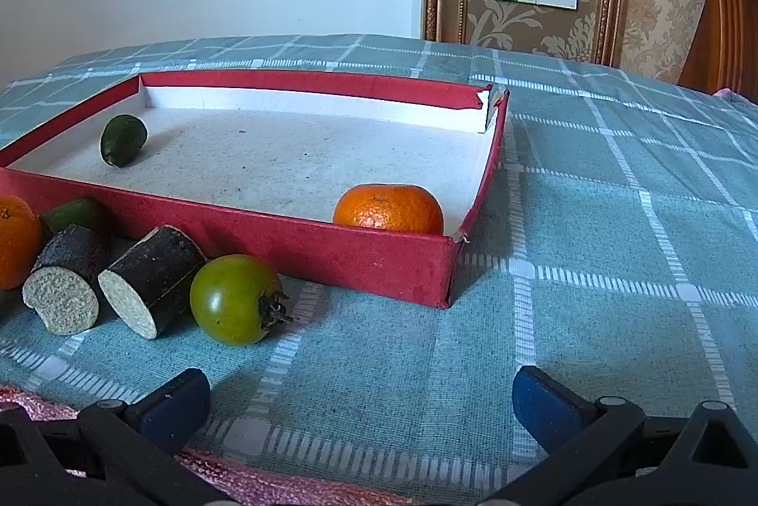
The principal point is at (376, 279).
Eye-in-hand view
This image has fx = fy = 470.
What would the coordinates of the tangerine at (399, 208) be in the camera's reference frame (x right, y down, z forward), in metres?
0.014, -0.021, 0.182
